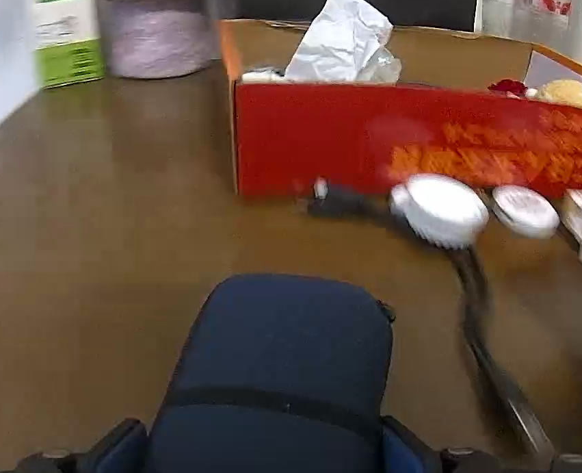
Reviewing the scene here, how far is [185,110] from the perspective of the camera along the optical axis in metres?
0.425

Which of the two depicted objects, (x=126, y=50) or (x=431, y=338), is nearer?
(x=431, y=338)

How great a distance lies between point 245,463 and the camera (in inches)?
4.33

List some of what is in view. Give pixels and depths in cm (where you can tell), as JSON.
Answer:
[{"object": "smooth brown wooden table", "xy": [74, 228], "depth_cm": 26.6}, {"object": "black cable", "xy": [478, 311]}]

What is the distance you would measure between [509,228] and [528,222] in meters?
0.012

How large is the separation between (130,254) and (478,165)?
203 millimetres

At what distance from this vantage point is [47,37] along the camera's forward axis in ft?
1.601

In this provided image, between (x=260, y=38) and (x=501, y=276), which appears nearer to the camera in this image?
(x=501, y=276)

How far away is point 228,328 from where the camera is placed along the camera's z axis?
14.1 centimetres

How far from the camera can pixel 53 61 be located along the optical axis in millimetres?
504

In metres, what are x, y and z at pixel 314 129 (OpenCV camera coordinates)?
(0.013, -0.057, 0.267)

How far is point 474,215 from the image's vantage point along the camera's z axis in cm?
24.2

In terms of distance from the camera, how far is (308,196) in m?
0.291

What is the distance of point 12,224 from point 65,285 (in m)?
0.081

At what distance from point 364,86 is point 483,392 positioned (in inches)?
6.26

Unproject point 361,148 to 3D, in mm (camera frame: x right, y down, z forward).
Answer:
(39, -48, 277)

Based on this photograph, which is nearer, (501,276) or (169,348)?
(169,348)

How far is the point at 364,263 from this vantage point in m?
0.243
